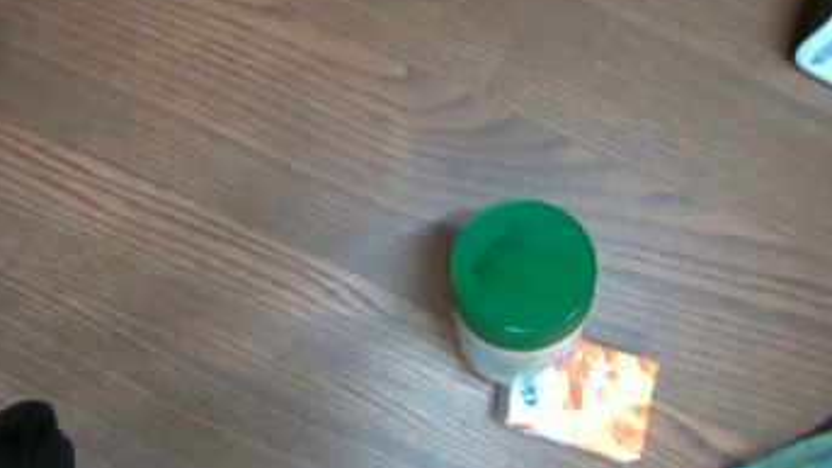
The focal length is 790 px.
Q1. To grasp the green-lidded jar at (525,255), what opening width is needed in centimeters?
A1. approximately 6 cm

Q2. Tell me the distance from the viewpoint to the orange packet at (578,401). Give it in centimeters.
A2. approximately 40 cm

